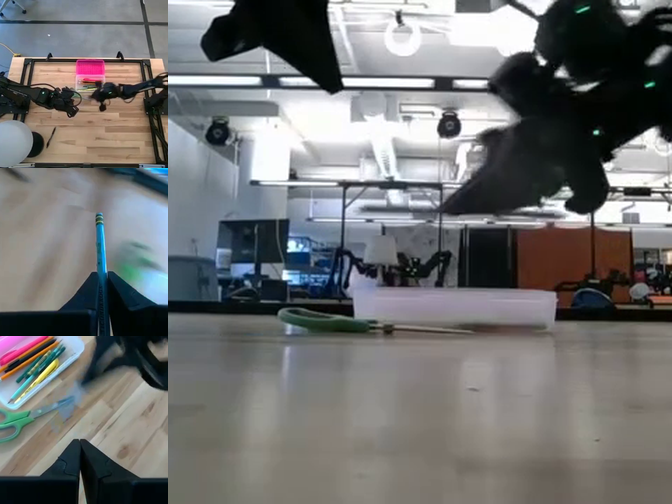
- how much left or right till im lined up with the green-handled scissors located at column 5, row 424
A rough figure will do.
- 126 mm left
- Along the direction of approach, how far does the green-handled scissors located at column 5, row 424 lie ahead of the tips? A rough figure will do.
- 166 mm
